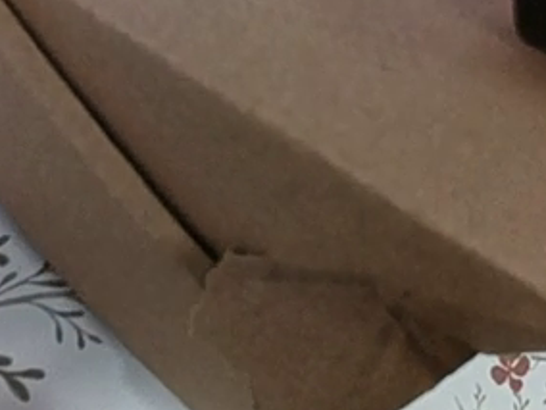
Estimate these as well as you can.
Between the box at (293, 54) and the surface at (191, 102), the distance is 0.5 inches.
The vector from the surface at (379, 27) to the surface at (295, 156) has a length of 0.8 inches.
By my estimate, the box at (293, 54) is 2.8 inches from the camera.
